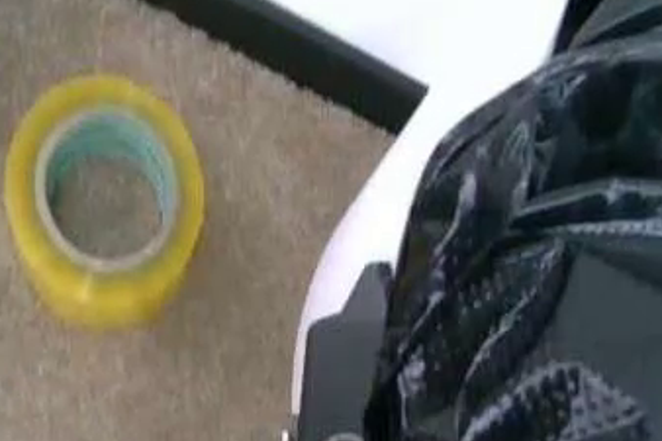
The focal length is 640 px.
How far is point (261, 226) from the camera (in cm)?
48.6
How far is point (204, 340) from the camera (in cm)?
44.9
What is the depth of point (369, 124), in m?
0.542
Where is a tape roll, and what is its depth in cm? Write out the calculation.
Pixel: (98, 114)
Edges: (4, 200), (204, 200)
Apparent size = 204 - 4 = 200 px
Physical size ≈ 12.1 cm
Depth = focal length × physical size / apparent size = 640 × 12.1 / 200 = 38.7 cm
